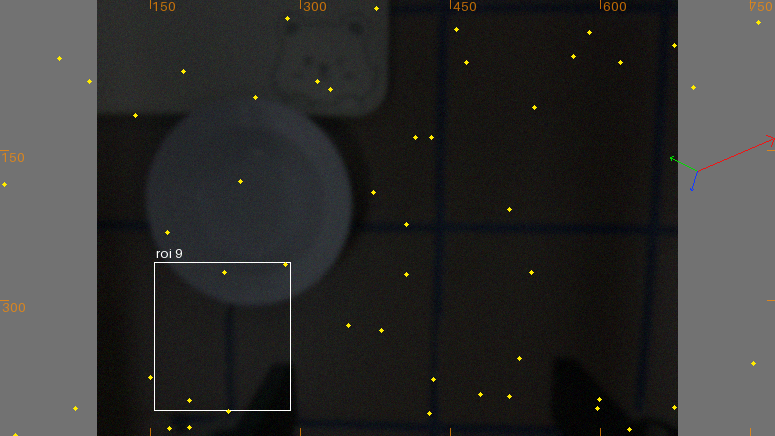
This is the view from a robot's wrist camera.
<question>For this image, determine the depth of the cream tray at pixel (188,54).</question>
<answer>In this image, the depth of the cream tray at pixel (188,54) is roughly 467 mm.</answer>
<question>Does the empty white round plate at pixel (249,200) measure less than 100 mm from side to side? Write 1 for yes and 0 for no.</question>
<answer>0</answer>
